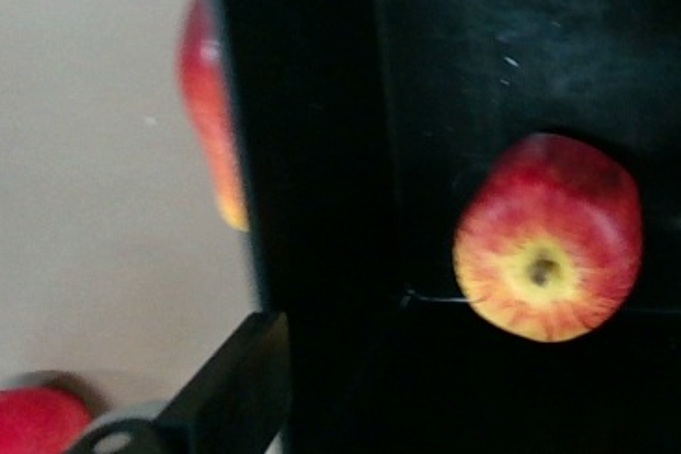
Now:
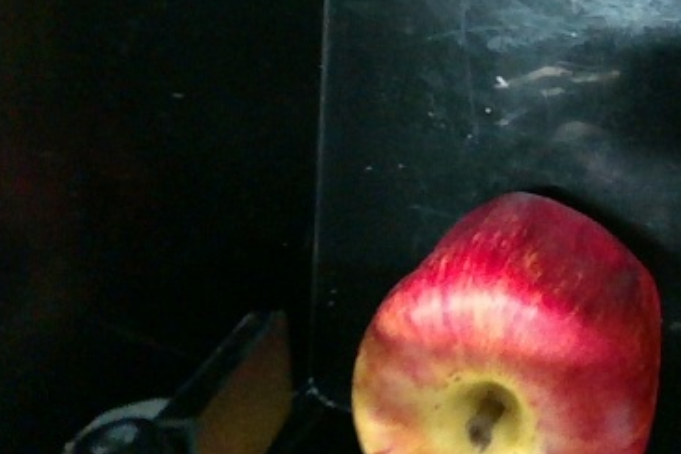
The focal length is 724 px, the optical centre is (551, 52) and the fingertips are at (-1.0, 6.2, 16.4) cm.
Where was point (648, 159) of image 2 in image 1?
[617, 98]
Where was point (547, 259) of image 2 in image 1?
[563, 171]
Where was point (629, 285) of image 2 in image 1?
[616, 179]
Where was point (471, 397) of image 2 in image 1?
[531, 257]
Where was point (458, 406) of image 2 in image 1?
[524, 264]
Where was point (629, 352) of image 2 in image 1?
[622, 216]
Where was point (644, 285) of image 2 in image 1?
[625, 178]
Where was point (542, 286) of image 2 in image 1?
[563, 187]
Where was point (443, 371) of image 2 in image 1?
[512, 244]
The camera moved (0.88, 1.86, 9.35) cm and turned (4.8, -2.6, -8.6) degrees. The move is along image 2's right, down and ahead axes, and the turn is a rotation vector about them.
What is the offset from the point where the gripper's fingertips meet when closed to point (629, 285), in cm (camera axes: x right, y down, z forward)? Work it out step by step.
In image 1: (616, 179)
Lens distortion: small
Without the rotation = (616, 179) rotated by (-4.8, 2.6, 8.6) degrees = (626, 254)
Shift in y = 254 - 285 = -31 px
Pixels from centre = 254 - 52 = 202 px
Depth = (focal length · move down - pixels from centre · move ahead) / shift = (724 · 1.86 - 202 · 9.35) / (-31) = (1346.64 - 1888.7) / (-31) = -542.06 / (-31) = 17.5 cm
Right of the camera = (x - centre x) · depth / focal length = (629 - 551) · 17.5 / 724 = 1.9 cm
Down from the camera = (y - centre y) · depth / focal length = (285 - 52) · 17.5 / 724 = 5.6 cm
From the fingertips = (right, down, depth) - fingertips = (1.9, 5.6, 17.5) - (-1.0, 6.2, 16.4) = (2.9, -0.6, 1.1) cm
Between the fingers? maybe
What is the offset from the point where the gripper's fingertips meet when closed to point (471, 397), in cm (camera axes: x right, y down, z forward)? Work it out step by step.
In image 1: (531, 257)
Lens distortion: small
Without the rotation = (531, 257) rotated by (-4.8, 2.6, 8.6) degrees = (528, 321)
Shift in y = 321 - 397 = -76 px
Pixels from centre = 321 - 52 = 269 px
Depth = (focal length · move down - pixels from centre · move ahead) / shift = (724 · 1.86 - 269 · 9.35) / (-76) = (1346.64 - 2515.15) / (-76) = -1168.51 / (-76) = 15.4 cm
Right of the camera = (x - centre x) · depth / focal length = (471 - 551) · 15.4 / 724 = -1.7 cm
Down from the camera = (y - centre y) · depth / focal length = (397 - 52) · 15.4 / 724 = 7.3 cm
From the fingertips = (right, down, depth) - fingertips = (-1.7, 7.3, 15.4) - (-1.0, 6.2, 16.4) = (-0.7, 1.1, -1.0) cm
Between the fingers? maybe
